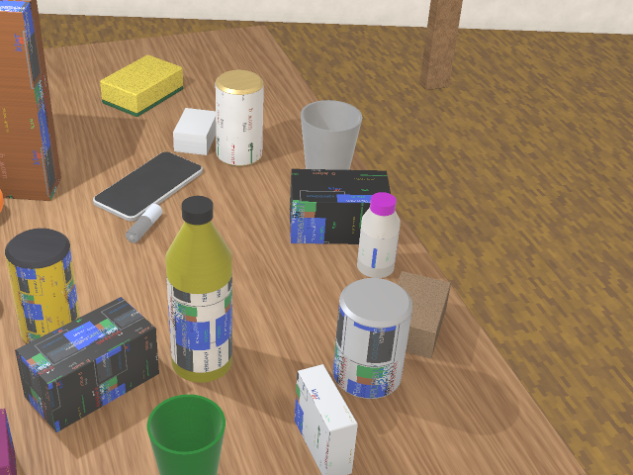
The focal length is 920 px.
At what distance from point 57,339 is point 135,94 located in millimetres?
559

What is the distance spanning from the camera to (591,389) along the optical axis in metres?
2.296

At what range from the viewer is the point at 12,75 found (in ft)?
3.618

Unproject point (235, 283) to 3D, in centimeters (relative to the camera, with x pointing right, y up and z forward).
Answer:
(-9.7, -5.5, 110.3)

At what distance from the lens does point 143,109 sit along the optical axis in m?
1.406

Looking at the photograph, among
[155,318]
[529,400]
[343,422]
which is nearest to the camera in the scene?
[343,422]

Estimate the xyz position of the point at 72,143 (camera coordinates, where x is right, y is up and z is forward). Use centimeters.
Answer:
(-35.4, 13.6, 132.9)

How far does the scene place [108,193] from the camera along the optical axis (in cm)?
122.2

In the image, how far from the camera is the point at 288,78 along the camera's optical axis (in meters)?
1.522

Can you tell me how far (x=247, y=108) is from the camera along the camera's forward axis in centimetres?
124.6

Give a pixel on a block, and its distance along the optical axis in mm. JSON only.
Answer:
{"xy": [195, 132], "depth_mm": 1311}

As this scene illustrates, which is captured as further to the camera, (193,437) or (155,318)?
(155,318)

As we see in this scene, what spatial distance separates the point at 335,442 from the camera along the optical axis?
0.850 metres

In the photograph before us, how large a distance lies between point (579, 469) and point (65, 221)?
689 mm

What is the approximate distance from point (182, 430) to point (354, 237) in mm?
397

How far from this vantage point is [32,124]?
114.3 cm

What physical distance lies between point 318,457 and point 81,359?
250mm

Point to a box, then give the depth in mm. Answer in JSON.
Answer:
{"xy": [331, 204], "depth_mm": 1136}

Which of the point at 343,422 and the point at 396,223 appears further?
the point at 396,223
